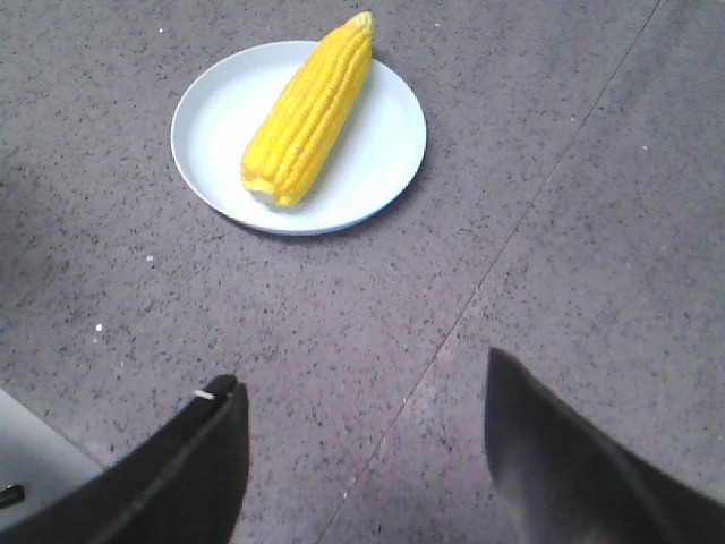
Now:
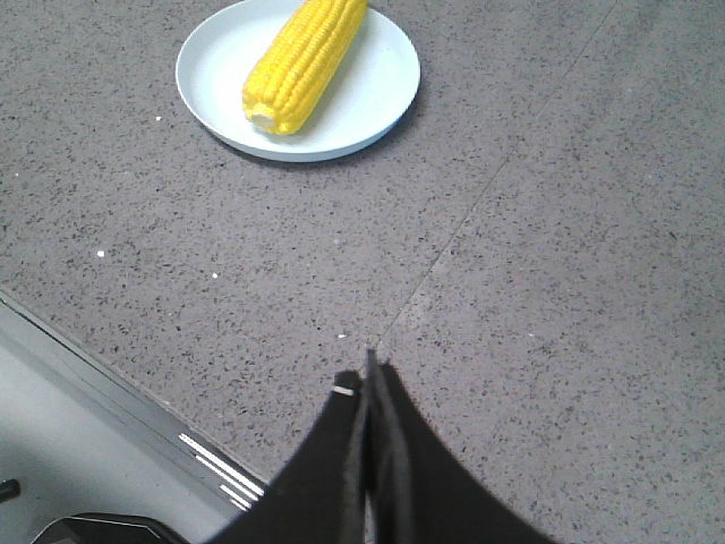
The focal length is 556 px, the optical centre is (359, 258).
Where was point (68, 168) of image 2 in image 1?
[60, 242]
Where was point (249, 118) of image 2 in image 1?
[248, 190]
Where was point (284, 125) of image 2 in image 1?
[285, 198]
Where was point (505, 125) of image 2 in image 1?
[515, 189]
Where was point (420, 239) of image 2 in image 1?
[425, 321]
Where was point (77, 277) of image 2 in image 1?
[71, 367]
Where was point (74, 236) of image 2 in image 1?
[67, 320]
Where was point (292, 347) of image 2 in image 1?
[292, 445]
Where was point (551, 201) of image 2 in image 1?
[561, 276]
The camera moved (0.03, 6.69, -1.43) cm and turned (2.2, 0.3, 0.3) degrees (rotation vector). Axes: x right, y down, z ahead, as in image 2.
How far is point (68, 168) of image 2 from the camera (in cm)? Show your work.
Match in image 1: (60, 242)
Lens distortion: small
Corrected for the turn = (60, 242) rotated by (-2.2, -0.3, -0.3) degrees = (56, 265)
Parallax in y = 265 - 168 = 97 px
Pixels from centre = 265 - 258 = 7 px
Depth = (focal length * move down - pixels from centre * move ahead) / parallax = (556 * 6.69 - 7 * (-1.43)) / 97 = (3719.64 - (-10.01)) / 97 = 3729.65 / 97 = 38.5 cm
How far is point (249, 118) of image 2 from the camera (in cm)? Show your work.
Match in image 1: (248, 190)
Lens distortion: small
Corrected for the turn = (248, 190) rotated by (-2.2, -0.3, -0.3) degrees = (245, 212)
Parallax in y = 212 - 118 = 94 px
Pixels from centre = 212 - 258 = -46 px
Depth = (focal length * move down - pixels from centre * move ahead) / parallax = (556 * 6.69 - (-46) * (-1.43)) / 94 = (3719.64 - 65.78) / 94 = 3653.86 / 94 = 38.9 cm
